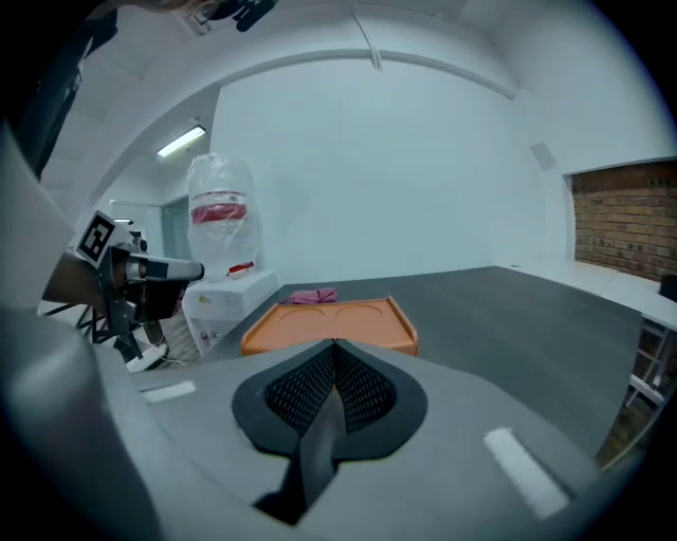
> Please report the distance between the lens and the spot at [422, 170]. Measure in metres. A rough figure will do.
~0.62 m.
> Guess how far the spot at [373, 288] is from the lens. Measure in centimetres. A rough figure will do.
~59 cm.
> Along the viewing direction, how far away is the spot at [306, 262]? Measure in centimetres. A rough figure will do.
~73 cm.
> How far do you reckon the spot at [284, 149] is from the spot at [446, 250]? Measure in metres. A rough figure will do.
~0.91 m.
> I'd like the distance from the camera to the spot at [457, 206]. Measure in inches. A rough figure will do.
~25 in.
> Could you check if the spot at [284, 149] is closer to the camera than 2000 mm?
Yep.
